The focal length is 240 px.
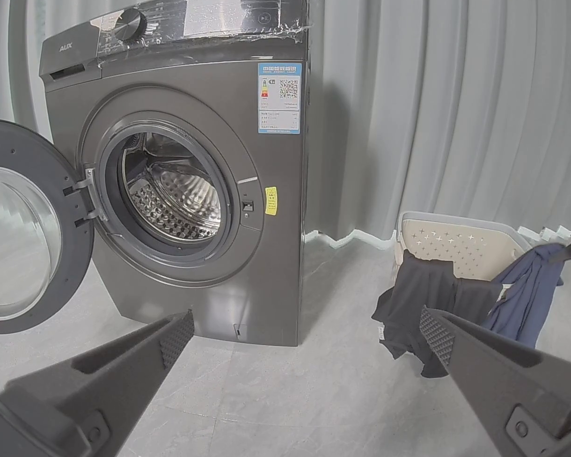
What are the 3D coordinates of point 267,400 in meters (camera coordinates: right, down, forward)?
(-0.050, 0.444, 0.570)

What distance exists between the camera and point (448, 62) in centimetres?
67.8

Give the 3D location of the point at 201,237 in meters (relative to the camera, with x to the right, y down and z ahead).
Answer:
(-0.230, 0.028, 0.656)

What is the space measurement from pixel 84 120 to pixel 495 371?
2.119 ft

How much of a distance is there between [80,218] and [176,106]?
0.349m

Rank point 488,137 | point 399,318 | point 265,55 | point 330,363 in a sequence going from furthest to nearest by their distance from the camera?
point 488,137 → point 330,363 → point 399,318 → point 265,55

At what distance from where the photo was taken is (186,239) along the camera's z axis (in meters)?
0.620

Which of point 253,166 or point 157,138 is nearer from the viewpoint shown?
point 253,166

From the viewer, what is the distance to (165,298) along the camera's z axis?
630 millimetres

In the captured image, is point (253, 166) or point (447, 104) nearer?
point (253, 166)

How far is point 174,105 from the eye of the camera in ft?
1.213

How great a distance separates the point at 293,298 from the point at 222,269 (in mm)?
176

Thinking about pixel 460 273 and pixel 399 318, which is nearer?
pixel 399 318

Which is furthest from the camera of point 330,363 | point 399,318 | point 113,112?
point 330,363

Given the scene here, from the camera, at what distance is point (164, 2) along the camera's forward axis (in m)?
0.268

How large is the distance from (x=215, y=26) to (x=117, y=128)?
281 mm

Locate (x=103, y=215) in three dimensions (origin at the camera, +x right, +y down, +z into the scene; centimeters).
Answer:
(-44.8, -1.8, 52.2)

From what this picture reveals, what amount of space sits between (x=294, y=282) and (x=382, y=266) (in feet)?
1.976

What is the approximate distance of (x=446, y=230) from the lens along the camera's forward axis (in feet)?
2.133

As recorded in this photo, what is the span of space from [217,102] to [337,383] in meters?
0.714

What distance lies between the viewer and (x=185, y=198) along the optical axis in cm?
78.9

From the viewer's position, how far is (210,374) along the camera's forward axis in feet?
2.049

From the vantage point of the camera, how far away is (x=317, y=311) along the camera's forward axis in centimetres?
81.6
